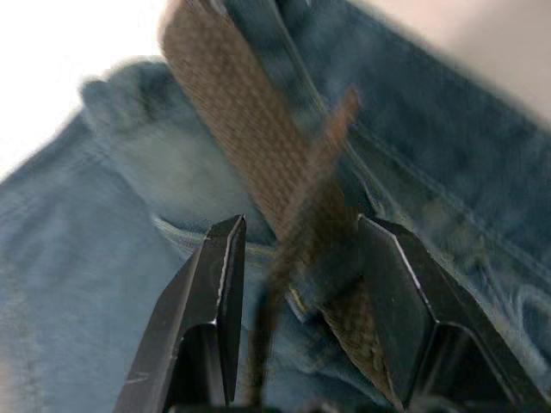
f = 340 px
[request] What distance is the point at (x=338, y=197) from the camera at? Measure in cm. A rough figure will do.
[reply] 11 cm.
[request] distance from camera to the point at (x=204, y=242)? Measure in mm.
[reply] 77 mm.
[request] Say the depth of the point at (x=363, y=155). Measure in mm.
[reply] 134 mm.
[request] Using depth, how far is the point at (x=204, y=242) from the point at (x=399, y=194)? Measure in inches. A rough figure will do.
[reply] 3 in.
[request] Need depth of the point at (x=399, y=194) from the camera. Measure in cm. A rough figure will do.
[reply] 13 cm.
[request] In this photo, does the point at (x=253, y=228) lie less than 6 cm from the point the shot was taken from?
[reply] No.
